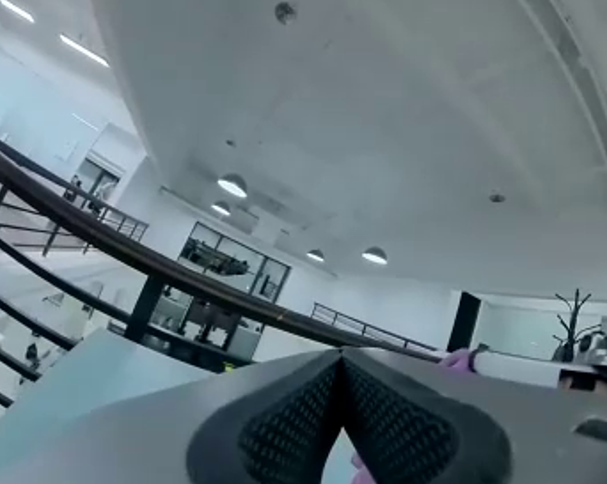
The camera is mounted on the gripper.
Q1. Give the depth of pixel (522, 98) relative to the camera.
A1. 189.2 centimeters

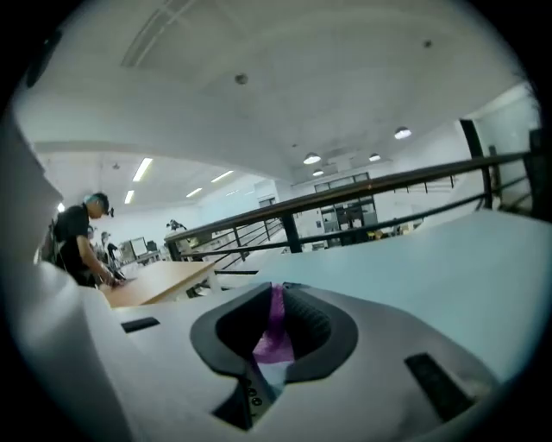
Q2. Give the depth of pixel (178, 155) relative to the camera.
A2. 161.3 centimeters

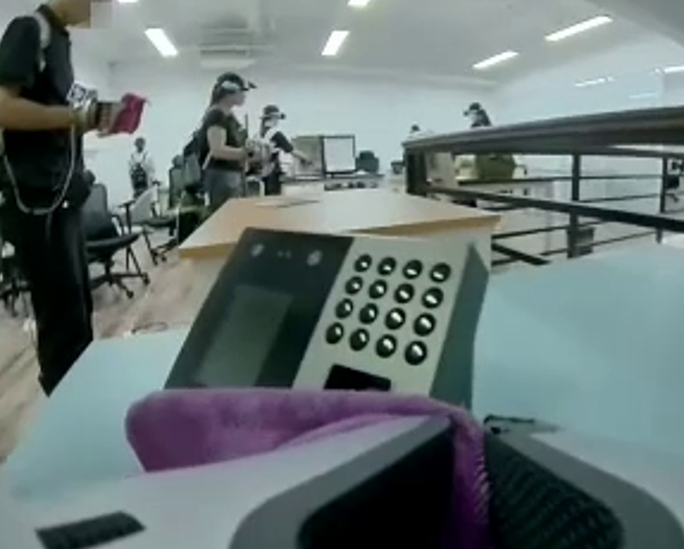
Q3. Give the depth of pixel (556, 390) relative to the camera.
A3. 19.6 centimeters

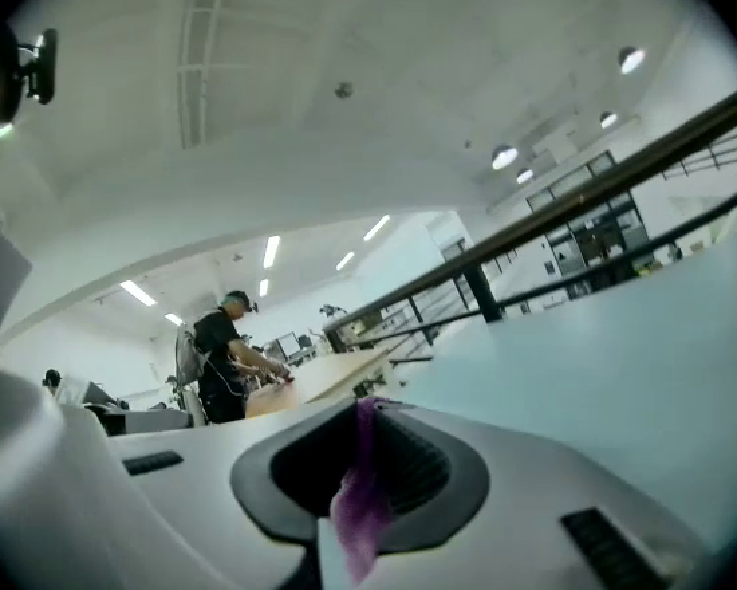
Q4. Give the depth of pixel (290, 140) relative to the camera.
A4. 219.3 centimeters

